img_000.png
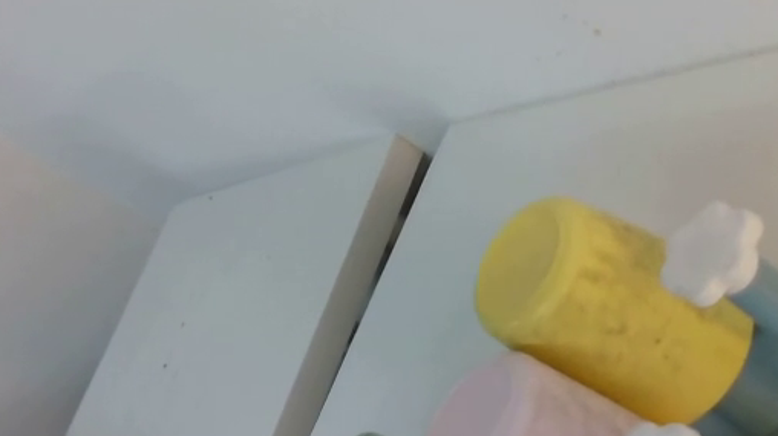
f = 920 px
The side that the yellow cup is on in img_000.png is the right.
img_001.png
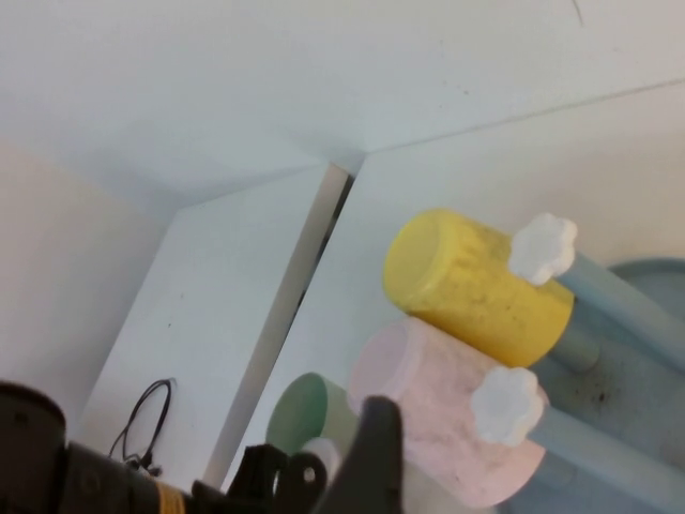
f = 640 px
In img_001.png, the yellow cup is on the right.
